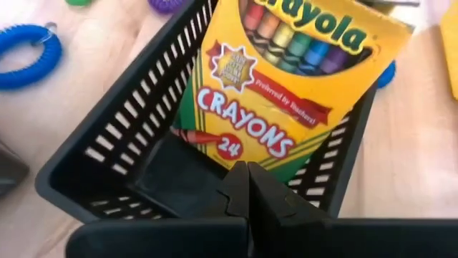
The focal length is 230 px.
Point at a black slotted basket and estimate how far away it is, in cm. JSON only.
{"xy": [96, 178], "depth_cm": 11.4}
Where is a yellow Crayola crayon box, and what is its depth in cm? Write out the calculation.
Position in the image: (295, 56)
Edge pixels: (201, 48), (351, 108)
Apparent size = √((351 - 201)² + (108 - 48)²) = 162 px
Physical size ≈ 7.5 cm
Depth = focal length × physical size / apparent size = 230 × 7.5 / 162 = 10.6 cm
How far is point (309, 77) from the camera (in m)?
0.102
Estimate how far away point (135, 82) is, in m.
0.114
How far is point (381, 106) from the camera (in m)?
0.179
